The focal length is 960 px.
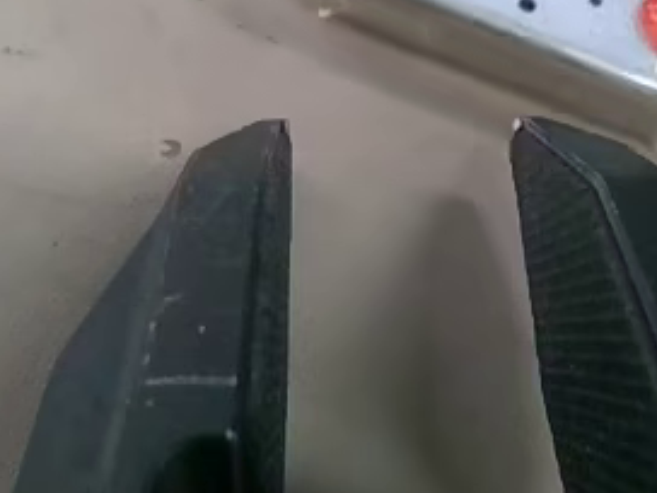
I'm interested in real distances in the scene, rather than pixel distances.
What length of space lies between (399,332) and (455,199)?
0.060 feet

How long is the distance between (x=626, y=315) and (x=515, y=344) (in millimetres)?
38

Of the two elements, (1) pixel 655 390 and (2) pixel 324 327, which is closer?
(1) pixel 655 390

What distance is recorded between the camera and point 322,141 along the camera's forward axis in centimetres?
10.9

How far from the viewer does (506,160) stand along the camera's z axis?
0.373ft

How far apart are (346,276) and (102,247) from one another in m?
0.026

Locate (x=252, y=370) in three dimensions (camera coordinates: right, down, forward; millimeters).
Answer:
(-5, 8, 62)

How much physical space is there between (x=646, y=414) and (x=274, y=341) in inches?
1.03

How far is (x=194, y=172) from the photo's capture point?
81 mm

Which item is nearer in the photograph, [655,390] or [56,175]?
[655,390]

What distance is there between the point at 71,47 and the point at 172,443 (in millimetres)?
64

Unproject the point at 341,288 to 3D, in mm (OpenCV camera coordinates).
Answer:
(1, 4, 102)

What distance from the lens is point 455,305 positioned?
104 mm

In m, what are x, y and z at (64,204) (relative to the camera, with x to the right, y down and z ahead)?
(-0.028, -0.005, 0.100)

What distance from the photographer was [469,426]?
98mm

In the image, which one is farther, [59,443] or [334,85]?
[334,85]

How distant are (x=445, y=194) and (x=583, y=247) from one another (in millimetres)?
36

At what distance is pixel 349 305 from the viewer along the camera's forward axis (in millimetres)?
102

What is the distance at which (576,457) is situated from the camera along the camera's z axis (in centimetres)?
7.8

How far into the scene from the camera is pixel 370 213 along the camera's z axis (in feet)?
0.351

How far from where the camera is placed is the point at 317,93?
11.1 cm
